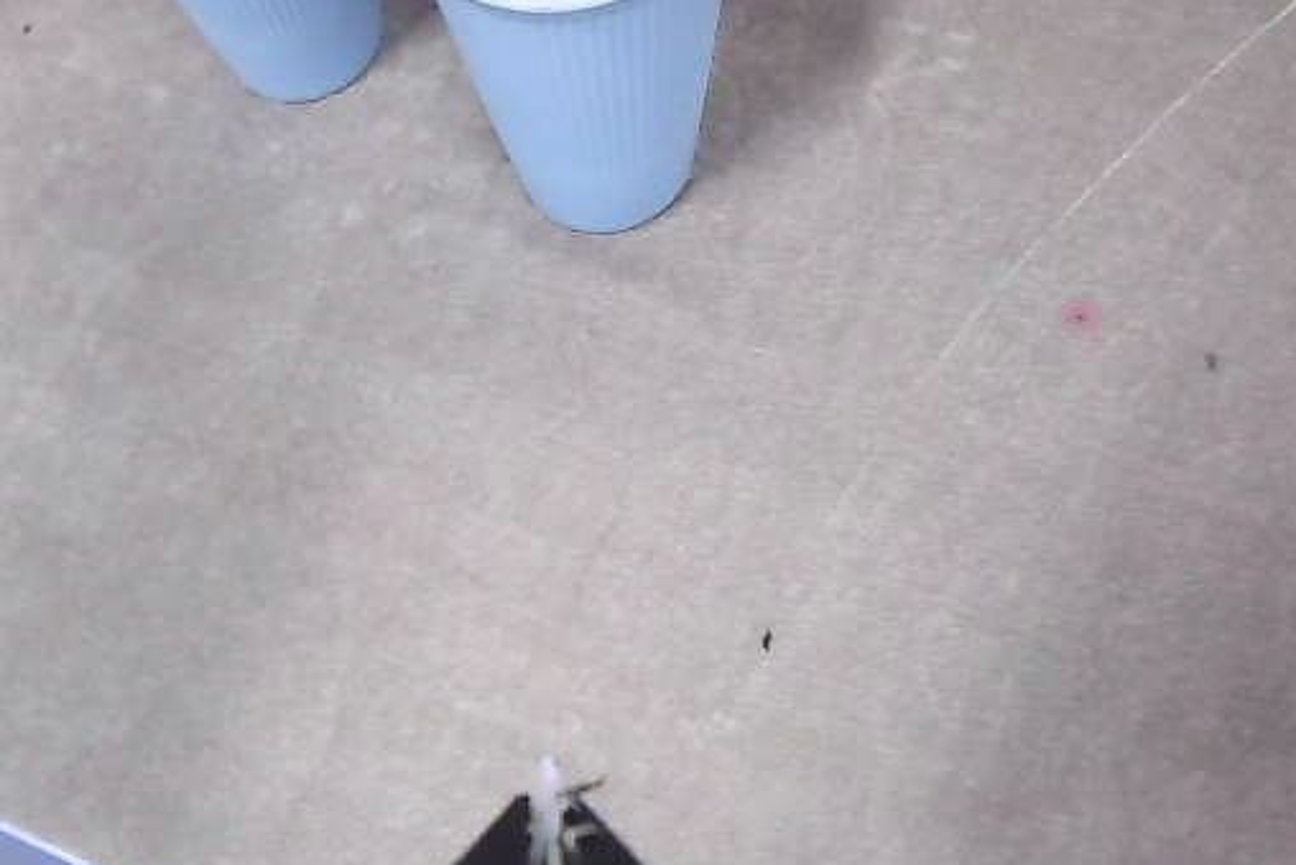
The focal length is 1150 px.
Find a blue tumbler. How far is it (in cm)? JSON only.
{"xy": [294, 47], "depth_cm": 36.2}
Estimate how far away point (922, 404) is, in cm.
33.2
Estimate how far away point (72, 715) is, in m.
0.343
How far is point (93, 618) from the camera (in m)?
0.351
